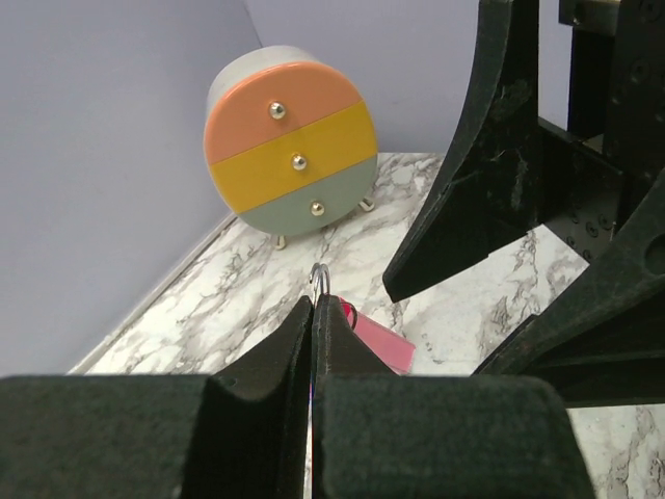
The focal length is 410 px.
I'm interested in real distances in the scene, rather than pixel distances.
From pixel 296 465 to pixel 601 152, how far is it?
134 mm

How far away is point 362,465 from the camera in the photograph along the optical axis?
0.096 ft

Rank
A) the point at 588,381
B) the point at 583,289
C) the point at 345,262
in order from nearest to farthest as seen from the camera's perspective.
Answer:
the point at 583,289
the point at 588,381
the point at 345,262

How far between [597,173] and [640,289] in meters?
0.059

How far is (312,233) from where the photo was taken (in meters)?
0.652

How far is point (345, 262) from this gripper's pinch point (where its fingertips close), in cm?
42.8

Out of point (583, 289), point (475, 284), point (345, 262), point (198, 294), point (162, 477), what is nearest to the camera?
point (162, 477)

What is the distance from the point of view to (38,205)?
1.762 ft

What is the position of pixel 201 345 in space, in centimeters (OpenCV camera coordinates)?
(-18.1, 12.1, 54.2)

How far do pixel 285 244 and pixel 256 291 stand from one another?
9.5cm

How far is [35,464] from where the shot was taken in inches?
1.16

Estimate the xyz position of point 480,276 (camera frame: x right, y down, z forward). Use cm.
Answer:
(17.2, 2.5, 48.4)

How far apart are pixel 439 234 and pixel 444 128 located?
62.2 cm

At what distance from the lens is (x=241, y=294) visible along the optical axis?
59.5 cm

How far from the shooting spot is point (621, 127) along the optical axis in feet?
0.393

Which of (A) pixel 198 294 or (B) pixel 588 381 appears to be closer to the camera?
(B) pixel 588 381

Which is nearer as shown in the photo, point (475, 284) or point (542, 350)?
point (542, 350)

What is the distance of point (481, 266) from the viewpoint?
1.625 ft

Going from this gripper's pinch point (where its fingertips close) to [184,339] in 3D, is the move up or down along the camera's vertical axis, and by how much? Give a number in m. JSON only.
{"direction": "down", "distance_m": 0.098}

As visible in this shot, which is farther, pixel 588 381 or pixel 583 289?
pixel 588 381

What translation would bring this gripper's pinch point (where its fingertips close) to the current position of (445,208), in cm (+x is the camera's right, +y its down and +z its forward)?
(5.0, -3.7, 1.1)

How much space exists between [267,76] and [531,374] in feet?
1.530

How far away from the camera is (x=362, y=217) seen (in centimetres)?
64.3

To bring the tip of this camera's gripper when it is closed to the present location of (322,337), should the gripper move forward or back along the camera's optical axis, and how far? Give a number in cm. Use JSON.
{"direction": "back", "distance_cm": 4.8}

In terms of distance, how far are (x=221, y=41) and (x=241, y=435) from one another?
821 millimetres

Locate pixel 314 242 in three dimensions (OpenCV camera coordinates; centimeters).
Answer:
(-3.4, -1.9, 63.5)

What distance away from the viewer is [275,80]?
0.490 m
